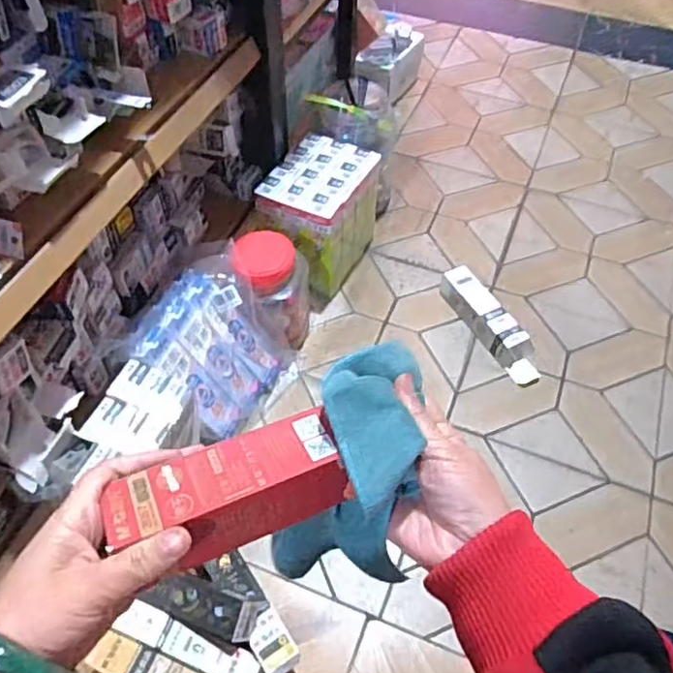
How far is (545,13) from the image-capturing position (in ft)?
5.13

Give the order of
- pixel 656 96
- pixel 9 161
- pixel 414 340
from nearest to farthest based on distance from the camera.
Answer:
pixel 9 161, pixel 414 340, pixel 656 96

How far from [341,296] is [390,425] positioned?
2.298 feet

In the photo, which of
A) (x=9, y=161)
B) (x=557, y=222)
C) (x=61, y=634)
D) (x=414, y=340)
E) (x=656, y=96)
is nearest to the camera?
(x=61, y=634)

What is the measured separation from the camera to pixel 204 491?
1.173ft

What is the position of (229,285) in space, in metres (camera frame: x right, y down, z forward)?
(-0.148, -0.071, 0.872)

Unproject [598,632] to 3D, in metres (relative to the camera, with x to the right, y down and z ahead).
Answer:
(0.135, 0.153, 0.323)

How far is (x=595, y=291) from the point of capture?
1.08 m

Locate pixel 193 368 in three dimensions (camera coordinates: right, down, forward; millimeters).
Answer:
(-192, 43, 837)

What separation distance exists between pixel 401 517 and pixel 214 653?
1.364 ft

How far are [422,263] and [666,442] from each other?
466 millimetres

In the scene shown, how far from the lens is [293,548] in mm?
440

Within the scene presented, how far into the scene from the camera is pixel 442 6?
1.60m

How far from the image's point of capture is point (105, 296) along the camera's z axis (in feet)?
2.56

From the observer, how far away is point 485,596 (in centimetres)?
33.7

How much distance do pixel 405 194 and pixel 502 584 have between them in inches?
38.29

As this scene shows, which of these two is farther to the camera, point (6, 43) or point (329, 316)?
point (329, 316)

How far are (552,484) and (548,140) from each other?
0.78m

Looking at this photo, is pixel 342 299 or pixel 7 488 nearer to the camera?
pixel 7 488

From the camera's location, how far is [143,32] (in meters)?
0.75

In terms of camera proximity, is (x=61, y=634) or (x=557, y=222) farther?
(x=557, y=222)

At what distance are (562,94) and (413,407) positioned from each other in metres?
1.27

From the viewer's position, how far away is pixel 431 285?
106.6 centimetres
